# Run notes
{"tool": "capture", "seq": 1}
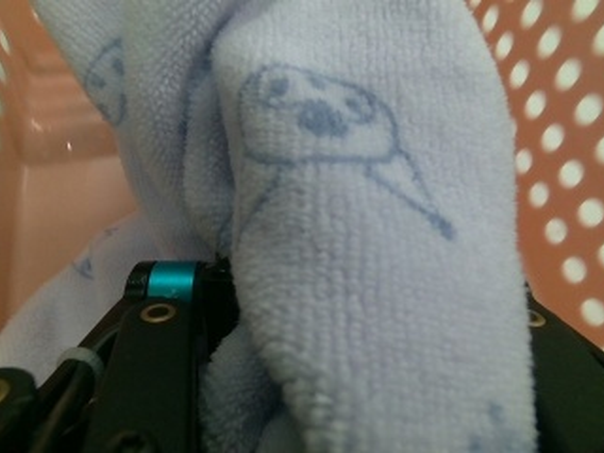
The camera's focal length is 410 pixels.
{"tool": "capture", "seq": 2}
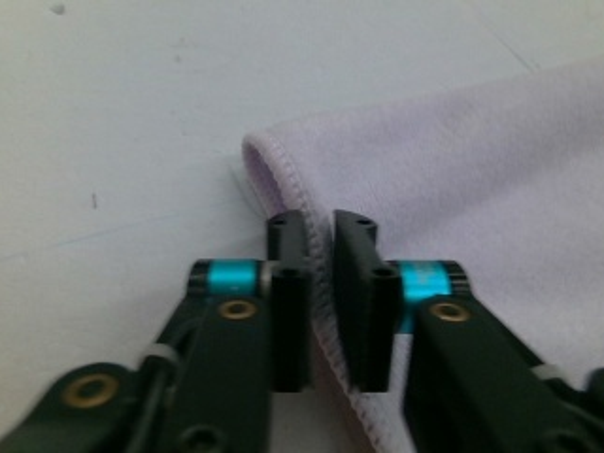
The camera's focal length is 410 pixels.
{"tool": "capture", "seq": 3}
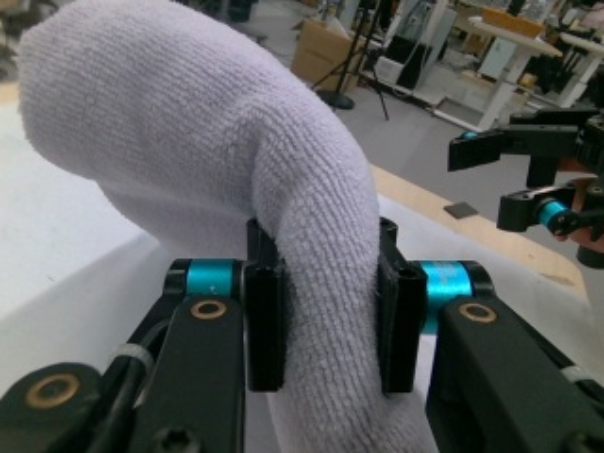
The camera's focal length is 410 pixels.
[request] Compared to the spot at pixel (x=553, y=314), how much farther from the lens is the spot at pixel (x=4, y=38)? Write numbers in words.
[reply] One hundred sixty-three centimetres
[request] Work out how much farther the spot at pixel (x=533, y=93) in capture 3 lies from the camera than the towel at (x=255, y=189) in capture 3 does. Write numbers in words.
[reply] Three hundred eighty-six centimetres
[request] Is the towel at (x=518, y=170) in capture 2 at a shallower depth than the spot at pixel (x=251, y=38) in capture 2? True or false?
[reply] True
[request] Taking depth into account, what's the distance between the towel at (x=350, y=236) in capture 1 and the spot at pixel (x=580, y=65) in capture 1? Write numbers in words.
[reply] Thirteen centimetres
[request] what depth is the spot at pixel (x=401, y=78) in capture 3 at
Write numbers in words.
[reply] Three hundred twenty centimetres
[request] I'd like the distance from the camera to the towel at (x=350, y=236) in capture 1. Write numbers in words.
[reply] Five centimetres
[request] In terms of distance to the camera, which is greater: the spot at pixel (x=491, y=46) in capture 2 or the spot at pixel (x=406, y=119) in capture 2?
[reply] The spot at pixel (x=491, y=46) in capture 2
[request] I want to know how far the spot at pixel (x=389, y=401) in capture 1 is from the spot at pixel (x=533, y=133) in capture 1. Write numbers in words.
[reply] Fifteen centimetres
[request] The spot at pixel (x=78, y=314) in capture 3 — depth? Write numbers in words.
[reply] Twenty centimetres
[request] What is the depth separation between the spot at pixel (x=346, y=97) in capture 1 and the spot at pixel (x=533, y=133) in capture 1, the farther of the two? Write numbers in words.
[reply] Ten centimetres
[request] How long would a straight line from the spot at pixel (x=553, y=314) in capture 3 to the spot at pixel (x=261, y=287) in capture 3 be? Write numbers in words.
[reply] Thirty-three centimetres
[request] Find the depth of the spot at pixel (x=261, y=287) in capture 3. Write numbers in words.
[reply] Seven centimetres
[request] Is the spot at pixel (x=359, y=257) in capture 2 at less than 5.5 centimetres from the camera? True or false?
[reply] False
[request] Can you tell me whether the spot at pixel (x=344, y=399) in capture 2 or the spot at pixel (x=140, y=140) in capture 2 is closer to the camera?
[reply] The spot at pixel (x=344, y=399) in capture 2
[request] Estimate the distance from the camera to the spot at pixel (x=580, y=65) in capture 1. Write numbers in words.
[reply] Fourteen centimetres
